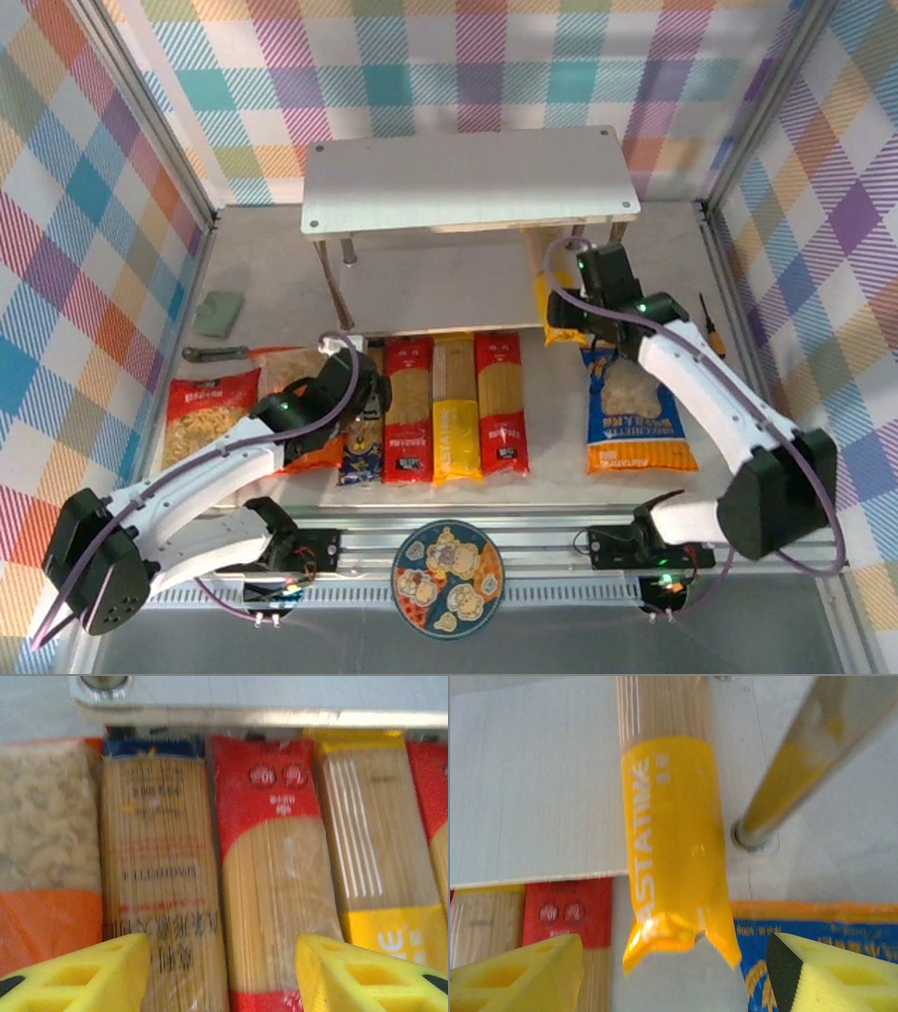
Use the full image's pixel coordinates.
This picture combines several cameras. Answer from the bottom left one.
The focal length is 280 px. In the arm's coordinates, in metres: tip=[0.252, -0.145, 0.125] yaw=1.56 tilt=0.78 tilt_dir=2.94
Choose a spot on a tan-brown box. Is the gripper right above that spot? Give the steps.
Tan-brown box: pixel (154, 879)
Going straight down, the gripper lands at: (197, 941)
Offset right in the image ≈ -0.027 m
Offset up in the image ≈ 0.038 m
Image right, in the arm's axes = (cos(yaw), sin(yaw)) = (cos(1.56), sin(1.56)) = (0.011, 1.000)
Image up, in the arm's axes = (-sin(yaw), cos(yaw)) = (-1.000, 0.011)
Move = offset right × image right + offset up × image up = -0.027 × (0.011, 1.000) + 0.038 × (-1.000, 0.011) = (-0.038, -0.027) m
Target = tip + move = (0.252, -0.145) + (-0.038, -0.027) = (0.214, -0.172) m
Length of the move = √((-0.038)² + (-0.027)²) = 0.047 m
Lined up (within 0.02 m)? 0.047 ≥ 0.02, so no
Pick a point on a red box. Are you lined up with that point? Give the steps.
Red box: pixel (274, 872)
Going straight down, the gripper lands at: (197, 941)
Offset right in the image ≈ 0.052 m
Offset up in the image ≈ 0.044 m
Image right, in the arm's axes = (cos(yaw), sin(yaw)) = (cos(1.56), sin(1.56)) = (0.011, 1.000)
Image up, in the arm's axes = (-sin(yaw), cos(yaw)) = (-1.000, 0.011)
Move = offset right × image right + offset up × image up = 0.052 × (0.011, 1.000) + 0.044 × (-1.000, 0.011) = (-0.043, 0.052) m
Target = tip + move = (0.252, -0.145) + (-0.043, 0.052) = (0.209, -0.093) m
Length of the move = √((-0.043)² + 0.052²) = 0.067 m
Lined up (within 0.02 m)? 0.067 ≥ 0.02, so no
